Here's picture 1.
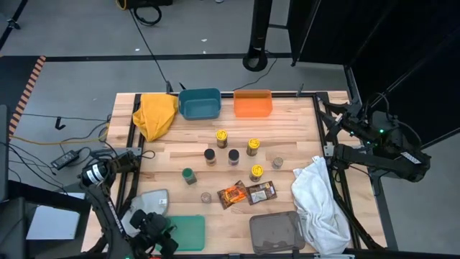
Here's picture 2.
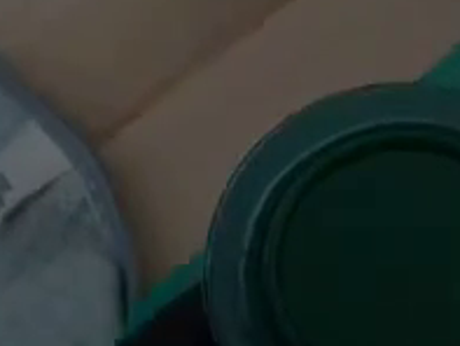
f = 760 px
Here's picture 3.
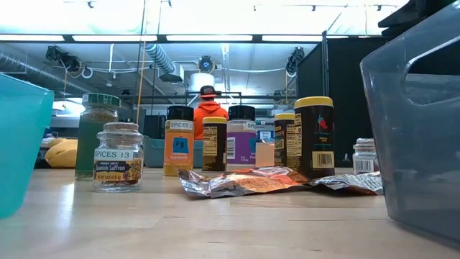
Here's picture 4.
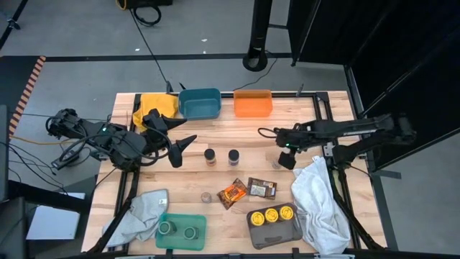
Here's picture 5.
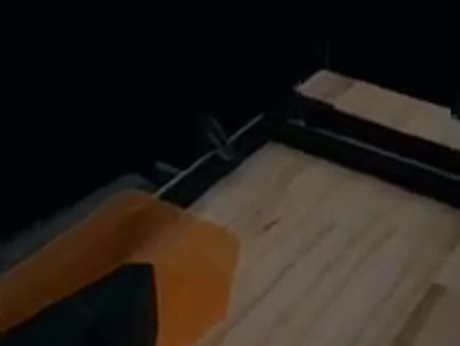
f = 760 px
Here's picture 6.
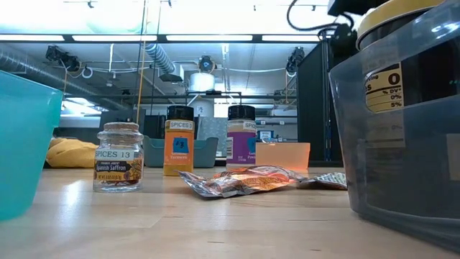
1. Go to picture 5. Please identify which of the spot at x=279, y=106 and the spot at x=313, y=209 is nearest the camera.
The spot at x=313, y=209.
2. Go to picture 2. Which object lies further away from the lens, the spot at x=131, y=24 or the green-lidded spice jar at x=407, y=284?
The spot at x=131, y=24.
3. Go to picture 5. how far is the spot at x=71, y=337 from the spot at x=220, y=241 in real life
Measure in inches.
21.5 inches.
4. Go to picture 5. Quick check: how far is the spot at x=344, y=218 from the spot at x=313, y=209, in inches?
1.3 inches.
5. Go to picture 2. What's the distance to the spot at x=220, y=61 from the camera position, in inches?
9.2 inches.
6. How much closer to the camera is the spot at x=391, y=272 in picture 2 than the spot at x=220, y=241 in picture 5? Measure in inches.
21.8 inches.
